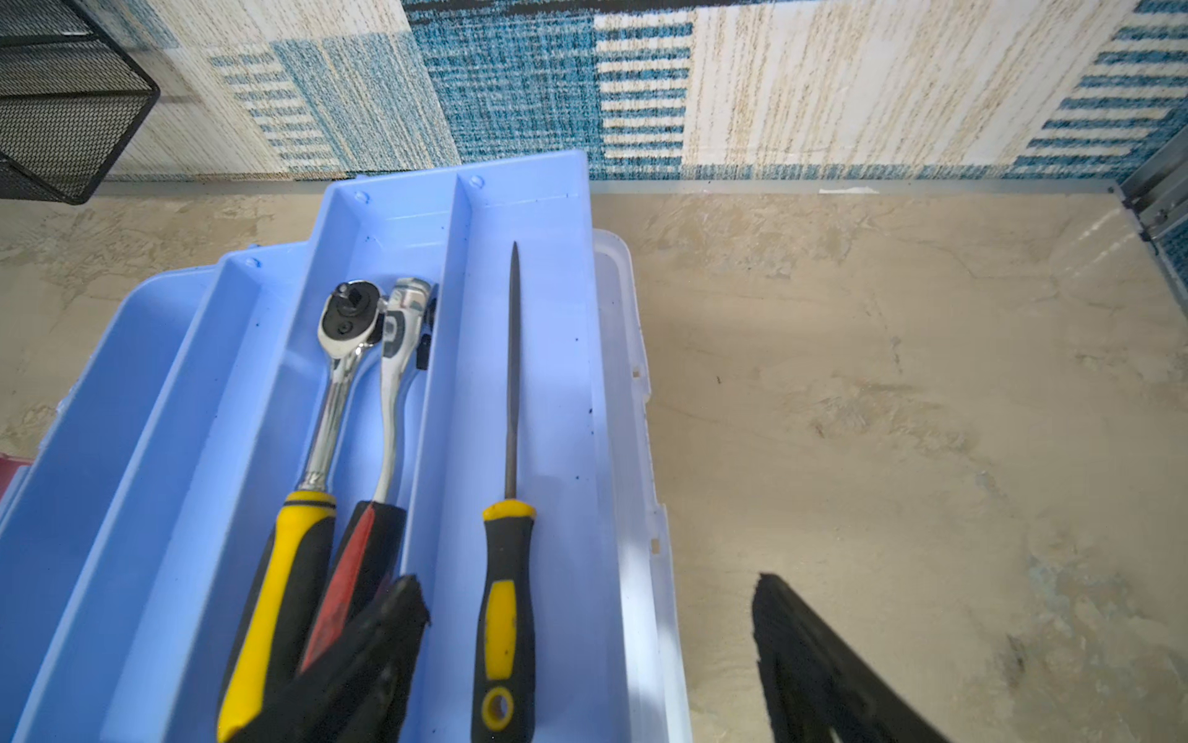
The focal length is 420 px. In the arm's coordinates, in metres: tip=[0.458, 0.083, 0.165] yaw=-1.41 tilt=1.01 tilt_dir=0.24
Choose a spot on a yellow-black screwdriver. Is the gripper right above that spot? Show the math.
Yellow-black screwdriver: at (501, 713)
Going straight down, the gripper lands at: (598, 612)
Gap right in the picture ≈ -0.025 m
Gap up in the picture ≈ -0.022 m
Picture right, in the arm's axes = (cos(yaw), sin(yaw)) = (cos(-1.41), sin(-1.41)) = (0.160, -0.987)
Picture up, in the arm's axes = (-sin(yaw), cos(yaw)) = (0.987, 0.160)
Move = gap right × picture right + gap up × picture up = -0.025 × (0.160, -0.987) + (-0.022) × (0.987, 0.160) = (-0.026, 0.021) m
New position = tip + move = (0.458, 0.083) + (-0.026, 0.021) = (0.432, 0.104) m
Distance to move = √((-0.026)² + 0.021²) = 0.033 m
Lined up (within 0.02 m)? 0.033 ≥ 0.02, so no
